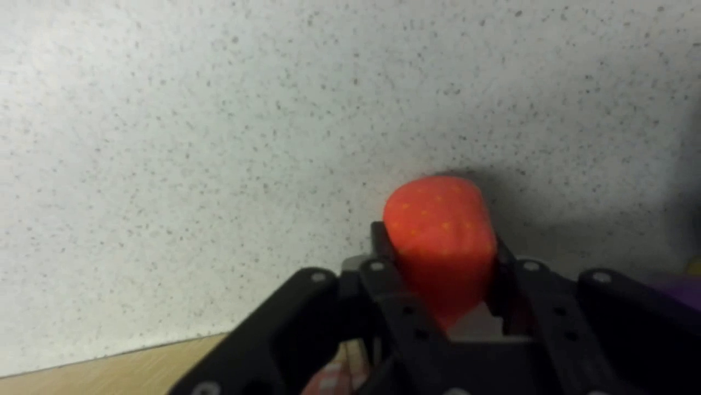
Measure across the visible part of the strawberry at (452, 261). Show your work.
Real size ~ 5.4 cm
Endpoints: (421, 178), (470, 310)
Size in the image = sqrt((470 - 421)**2 + (310 - 178)**2) = 141 px
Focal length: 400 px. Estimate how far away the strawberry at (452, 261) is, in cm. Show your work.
Distance = focal length * real size / size in the image = 400 * 5.4 / 141 = 15.3 cm
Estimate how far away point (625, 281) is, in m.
0.116
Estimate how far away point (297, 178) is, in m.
0.184
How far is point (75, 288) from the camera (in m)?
0.213
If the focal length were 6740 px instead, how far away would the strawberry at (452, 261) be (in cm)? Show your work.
Distance = focal length * real size / size in the image = 6740 * 5.4 / 141 = 258.1 cm
